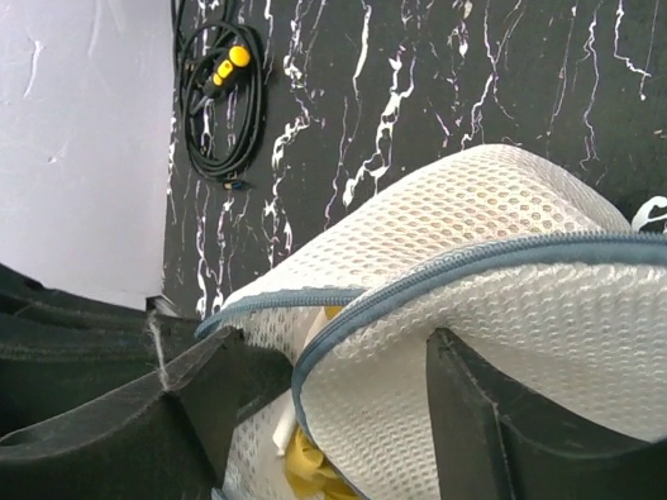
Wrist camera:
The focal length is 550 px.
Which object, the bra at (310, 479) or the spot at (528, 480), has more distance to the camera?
The bra at (310, 479).

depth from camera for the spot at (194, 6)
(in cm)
About 61.7 cm.

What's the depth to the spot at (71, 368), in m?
About 0.148 m.

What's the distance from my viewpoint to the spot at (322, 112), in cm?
About 43.3 cm.

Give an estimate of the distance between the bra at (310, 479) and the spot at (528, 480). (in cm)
About 12.2 cm.

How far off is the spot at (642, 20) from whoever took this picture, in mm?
About 242 mm.

